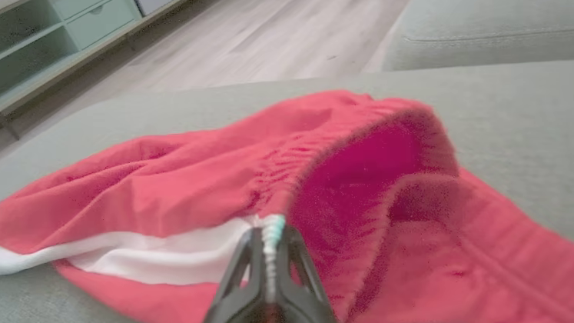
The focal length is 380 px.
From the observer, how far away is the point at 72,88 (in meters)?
2.16

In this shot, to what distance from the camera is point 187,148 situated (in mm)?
208

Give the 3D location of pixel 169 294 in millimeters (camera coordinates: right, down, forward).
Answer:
(-50, 56, 152)

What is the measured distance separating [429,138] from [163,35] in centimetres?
261.0

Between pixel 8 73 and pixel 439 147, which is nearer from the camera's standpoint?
pixel 439 147

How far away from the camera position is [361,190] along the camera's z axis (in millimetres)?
154

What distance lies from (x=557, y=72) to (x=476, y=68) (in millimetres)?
52

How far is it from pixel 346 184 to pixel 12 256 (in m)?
0.21

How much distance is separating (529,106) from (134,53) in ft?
8.06

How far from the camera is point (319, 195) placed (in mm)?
149

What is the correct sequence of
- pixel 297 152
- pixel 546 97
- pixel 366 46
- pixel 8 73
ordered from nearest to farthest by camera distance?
pixel 297 152
pixel 546 97
pixel 366 46
pixel 8 73

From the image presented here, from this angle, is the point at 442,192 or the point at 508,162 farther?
the point at 508,162

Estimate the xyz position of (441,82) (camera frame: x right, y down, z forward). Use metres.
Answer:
(0.109, -0.055, 0.282)

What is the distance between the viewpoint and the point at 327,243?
0.459ft

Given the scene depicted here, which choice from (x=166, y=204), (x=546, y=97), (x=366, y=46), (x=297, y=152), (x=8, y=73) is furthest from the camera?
(x=8, y=73)

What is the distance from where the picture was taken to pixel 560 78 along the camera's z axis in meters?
0.25

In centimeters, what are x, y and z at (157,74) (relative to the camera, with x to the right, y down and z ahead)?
(-63.0, -42.2, 187.1)

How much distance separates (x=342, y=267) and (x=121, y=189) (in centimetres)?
12.6

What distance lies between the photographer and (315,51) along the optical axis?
1.50m

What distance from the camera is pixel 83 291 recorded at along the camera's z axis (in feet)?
0.65

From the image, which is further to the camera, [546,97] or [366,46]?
[366,46]

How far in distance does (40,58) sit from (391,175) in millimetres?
2231

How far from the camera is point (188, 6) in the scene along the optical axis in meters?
3.01
